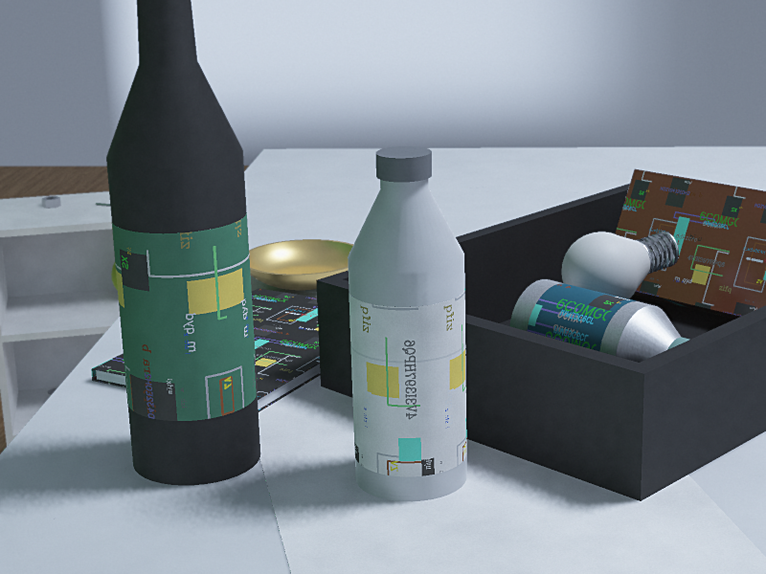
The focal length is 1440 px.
What is the distance between pixel x=233, y=423 and the bulb located at x=617, y=261, measured point to point? Answer: 298 millimeters
What is the distance between the bottle located at x=408, y=338 and the bowl located at x=298, y=262, measured point to point? Answer: 467 millimeters
What is the distance between pixel x=285, y=270 and pixel x=150, y=419, measured point to point? Answer: 407 millimeters
What is the distance between pixel x=245, y=337 and pixel x=47, y=524, measured point to point? Answer: 150 millimeters
What is the distance between pixel x=282, y=321 and pixel x=168, y=367, measured point to point? Answer: 268 millimeters
Give me the range from the camera to the bowl located at x=298, y=262. Answer: 1225 millimeters
Given 2000 millimeters, is the bulb located at x=617, y=261 nearer the camera than that? (yes/no) Answer: Yes
What's the camera's distance to the bottle located at x=408, y=338? Answer: 768 millimeters
